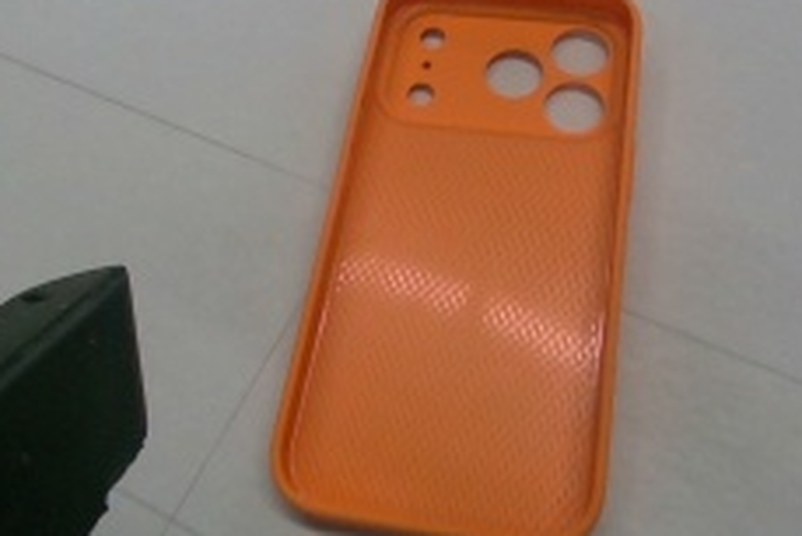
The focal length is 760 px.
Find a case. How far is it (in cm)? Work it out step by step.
Position in the image: (474, 310)
Endpoints: (319, 246), (622, 276)
Span in the image = sqrt((622 - 319)^2 + (276 - 246)^2) = 304 px
True span ≈ 7.8 cm
Depth = focal length * true span / span in the image = 760 * 7.8 / 304 = 19.5 cm
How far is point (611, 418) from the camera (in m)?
0.177
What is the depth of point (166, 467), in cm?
18.4
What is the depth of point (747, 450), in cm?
17.6
